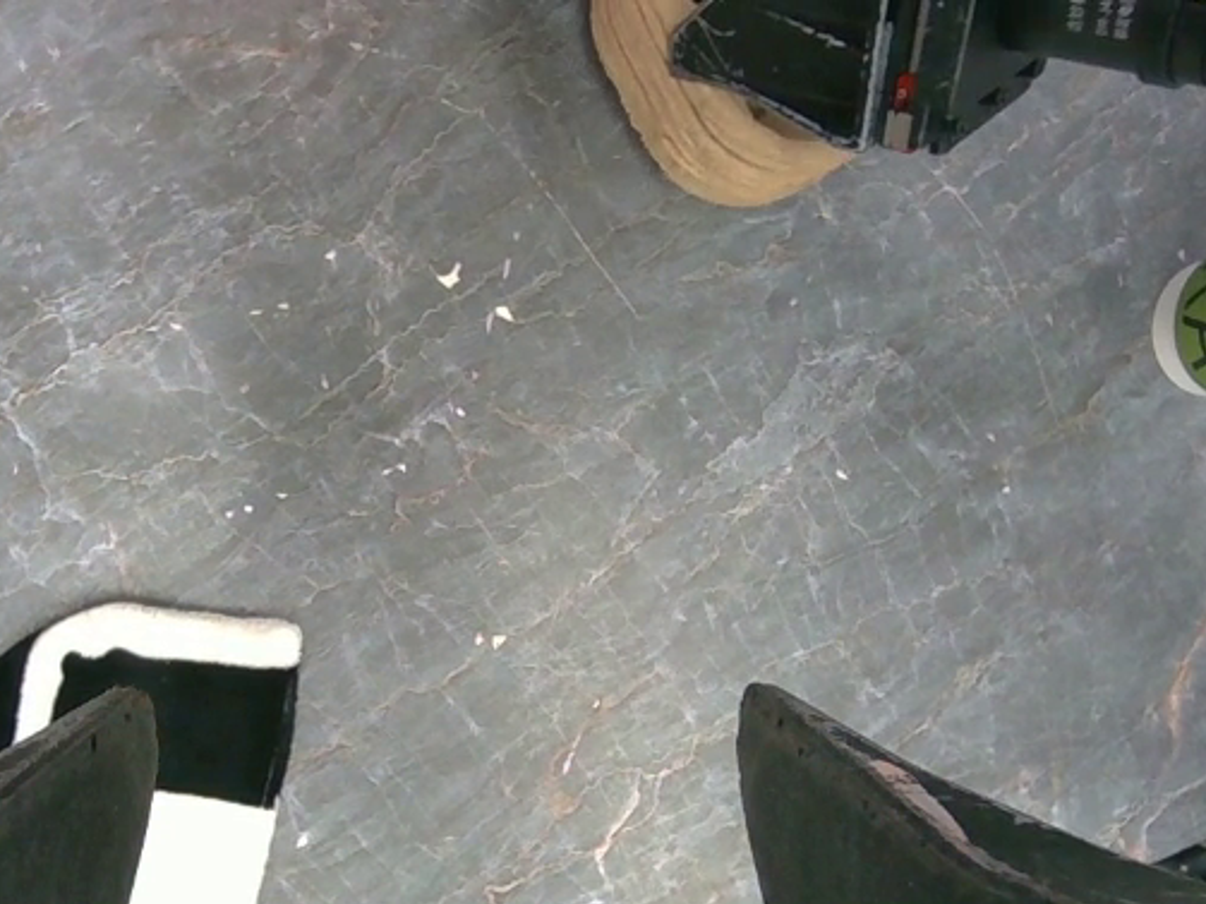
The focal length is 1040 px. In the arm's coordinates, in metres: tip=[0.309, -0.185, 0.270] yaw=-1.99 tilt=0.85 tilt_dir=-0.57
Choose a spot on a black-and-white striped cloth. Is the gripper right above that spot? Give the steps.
Black-and-white striped cloth: at (209, 665)
Where the gripper would land: (341, 598)
Error right in the image ≈ -0.049 m
Error up in the image ≈ -0.023 m
Image right, in the arm's axes = (cos(yaw), sin(yaw)) = (cos(-1.99), sin(-1.99)) = (-0.407, -0.913)
Image up, in the arm's axes = (-sin(yaw), cos(yaw)) = (0.913, -0.407)
Move = error right × image right + error up × image up = -0.049 × (-0.407, -0.913) + (-0.023) × (0.913, -0.407) = (-0.001, 0.054) m
Target = tip + move = (0.309, -0.185) + (-0.001, 0.054) = (0.308, -0.131) m
Distance to move = √((-0.001)² + 0.054²) = 0.054 m
Lined up (within 0.02 m)? 0.054 ≥ 0.02, so no
